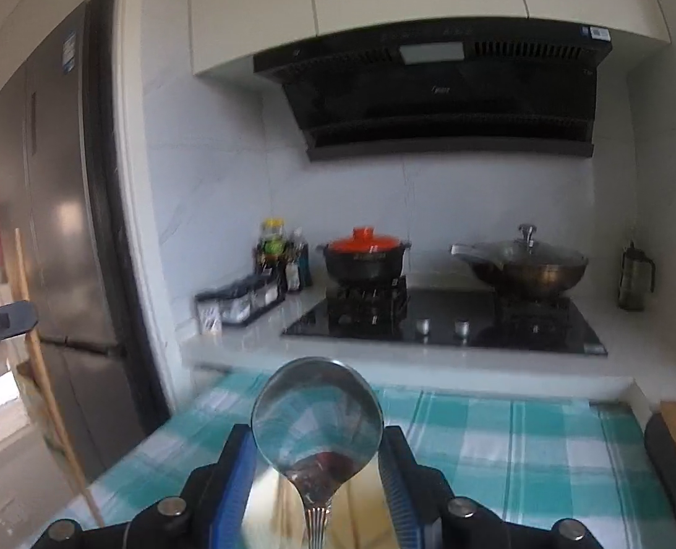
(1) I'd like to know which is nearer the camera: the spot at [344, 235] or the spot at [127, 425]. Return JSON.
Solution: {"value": "spot at [127, 425]"}
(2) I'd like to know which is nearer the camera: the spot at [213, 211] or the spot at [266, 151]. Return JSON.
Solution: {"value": "spot at [213, 211]"}
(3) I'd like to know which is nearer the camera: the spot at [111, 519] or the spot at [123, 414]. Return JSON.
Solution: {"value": "spot at [111, 519]"}
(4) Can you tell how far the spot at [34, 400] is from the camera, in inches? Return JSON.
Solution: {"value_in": 57.2}
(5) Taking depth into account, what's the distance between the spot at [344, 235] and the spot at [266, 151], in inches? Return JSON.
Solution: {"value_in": 16.9}
